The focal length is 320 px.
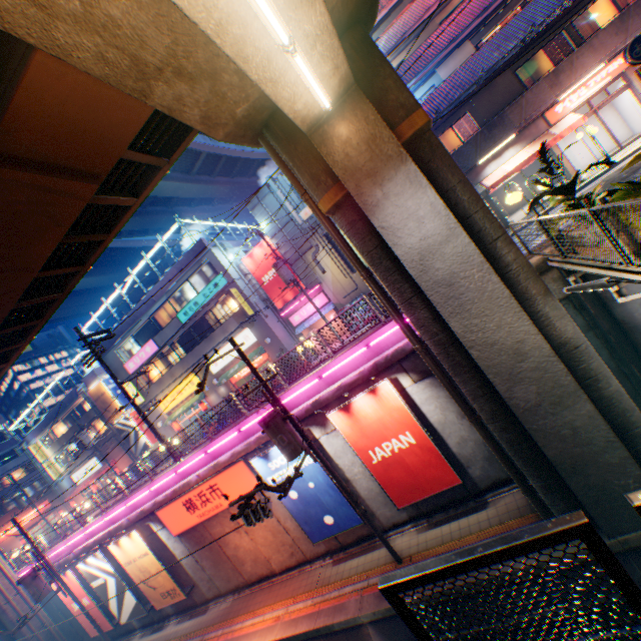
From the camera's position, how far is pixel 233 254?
2575cm

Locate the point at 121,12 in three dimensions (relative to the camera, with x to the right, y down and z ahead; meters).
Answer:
(-2.36, -3.65, 3.80)

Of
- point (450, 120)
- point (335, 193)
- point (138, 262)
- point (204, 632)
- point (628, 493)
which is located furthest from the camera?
point (138, 262)

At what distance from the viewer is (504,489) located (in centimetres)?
1108

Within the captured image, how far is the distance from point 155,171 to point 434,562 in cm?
1193

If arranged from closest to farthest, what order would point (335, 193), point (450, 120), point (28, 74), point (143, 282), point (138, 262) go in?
point (28, 74)
point (335, 193)
point (450, 120)
point (138, 262)
point (143, 282)

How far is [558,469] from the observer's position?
7.94 meters

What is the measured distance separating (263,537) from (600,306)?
15.9 meters

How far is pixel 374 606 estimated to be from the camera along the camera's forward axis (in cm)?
1059

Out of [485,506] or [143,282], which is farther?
[143,282]

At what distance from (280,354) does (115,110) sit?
2016 cm

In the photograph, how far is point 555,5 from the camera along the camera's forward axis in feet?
50.7

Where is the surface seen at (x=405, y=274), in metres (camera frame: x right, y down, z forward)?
(2.18, -1.17, 8.25)

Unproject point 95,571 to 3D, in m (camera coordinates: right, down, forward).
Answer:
(-12.74, 14.21, 18.16)

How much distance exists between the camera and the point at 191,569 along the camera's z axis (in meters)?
16.8

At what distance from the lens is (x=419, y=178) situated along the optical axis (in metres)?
7.32

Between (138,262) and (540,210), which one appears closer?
(540,210)

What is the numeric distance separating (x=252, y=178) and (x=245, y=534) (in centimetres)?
4459

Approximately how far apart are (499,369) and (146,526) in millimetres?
19050

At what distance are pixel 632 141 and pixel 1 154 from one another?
83.2 ft

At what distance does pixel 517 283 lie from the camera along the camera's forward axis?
299 inches

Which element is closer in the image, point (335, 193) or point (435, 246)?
point (435, 246)

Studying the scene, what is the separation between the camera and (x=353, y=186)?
7750 mm
